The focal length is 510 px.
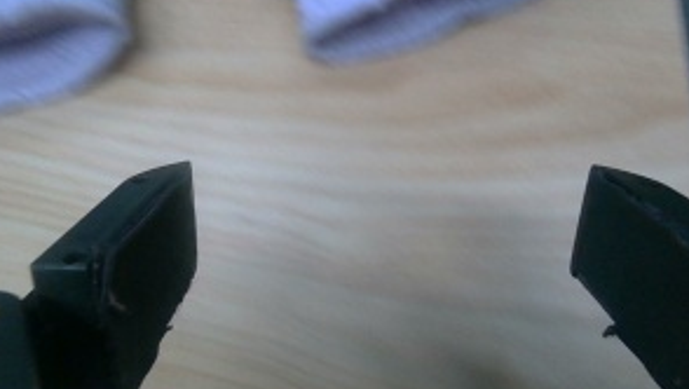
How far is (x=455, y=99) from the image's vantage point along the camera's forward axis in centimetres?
17.5

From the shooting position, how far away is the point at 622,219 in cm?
8.3

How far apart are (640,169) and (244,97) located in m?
0.134

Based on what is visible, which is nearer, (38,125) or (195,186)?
(195,186)

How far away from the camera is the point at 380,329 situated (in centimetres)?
13.8

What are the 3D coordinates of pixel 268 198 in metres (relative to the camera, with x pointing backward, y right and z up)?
(-0.165, -0.025, -0.001)

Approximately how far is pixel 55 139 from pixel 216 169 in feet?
0.230

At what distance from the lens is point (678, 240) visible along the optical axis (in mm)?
72

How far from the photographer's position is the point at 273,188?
6.55 inches

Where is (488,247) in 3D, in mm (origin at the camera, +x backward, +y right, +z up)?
(-146, 41, -15)

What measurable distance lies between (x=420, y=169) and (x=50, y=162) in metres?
0.135

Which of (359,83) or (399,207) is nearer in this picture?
(399,207)

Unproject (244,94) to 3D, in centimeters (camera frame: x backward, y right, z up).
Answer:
(-19.0, -3.7, 3.8)

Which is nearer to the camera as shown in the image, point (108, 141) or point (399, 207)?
point (399, 207)

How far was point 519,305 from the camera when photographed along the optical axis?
0.449 ft

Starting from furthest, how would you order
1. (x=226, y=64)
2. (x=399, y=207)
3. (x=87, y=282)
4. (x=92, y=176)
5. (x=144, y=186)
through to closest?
(x=226, y=64)
(x=92, y=176)
(x=399, y=207)
(x=144, y=186)
(x=87, y=282)

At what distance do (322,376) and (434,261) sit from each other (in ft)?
0.144

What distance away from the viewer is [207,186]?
0.171m

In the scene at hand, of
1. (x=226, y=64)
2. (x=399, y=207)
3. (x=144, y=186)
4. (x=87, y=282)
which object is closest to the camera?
(x=87, y=282)

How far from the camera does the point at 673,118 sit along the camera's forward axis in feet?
0.528

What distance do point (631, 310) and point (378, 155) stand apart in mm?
97

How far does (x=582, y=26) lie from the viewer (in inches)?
7.27

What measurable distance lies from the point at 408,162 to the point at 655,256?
3.70 inches
